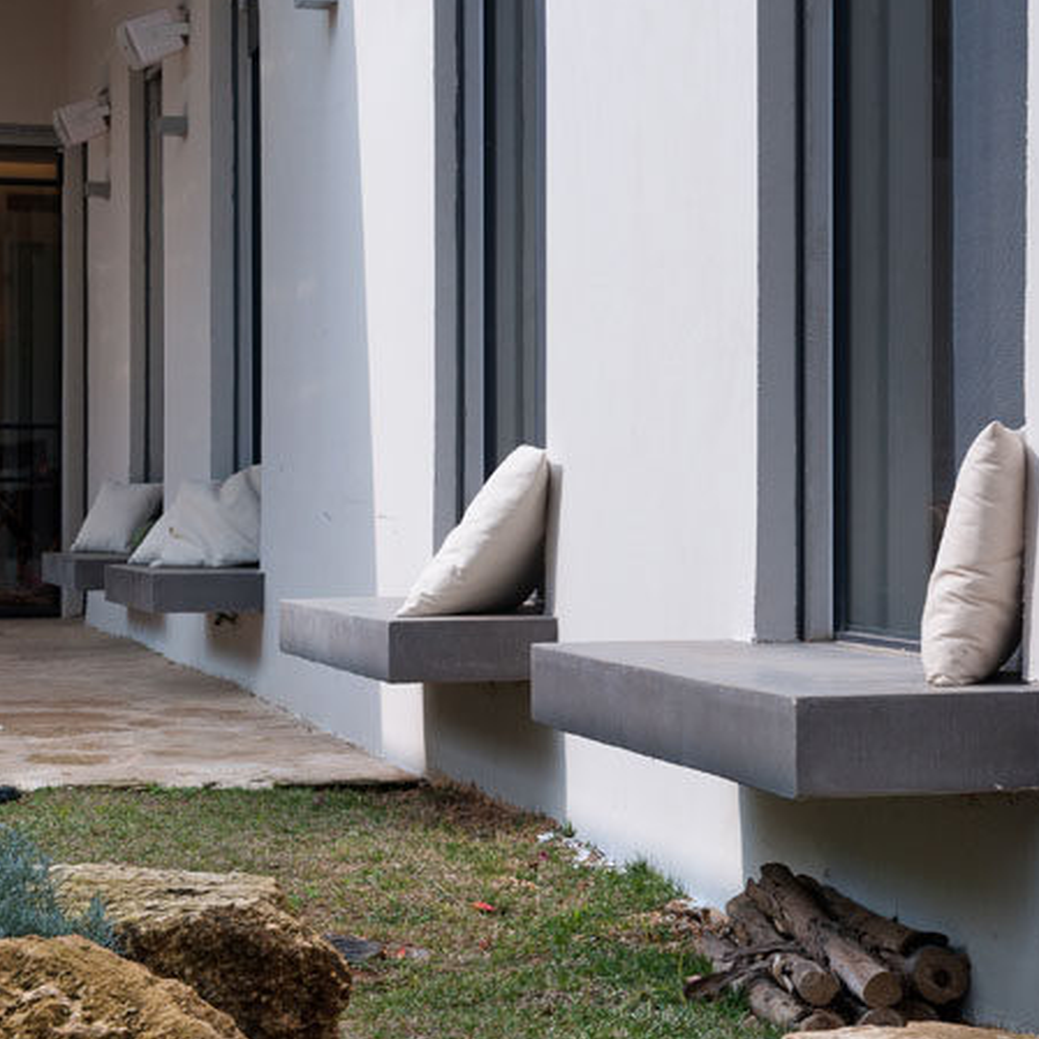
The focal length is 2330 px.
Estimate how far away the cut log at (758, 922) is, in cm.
425.0
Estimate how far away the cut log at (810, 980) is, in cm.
380.9
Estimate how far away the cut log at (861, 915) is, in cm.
397.9
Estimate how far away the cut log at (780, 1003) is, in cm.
387.9
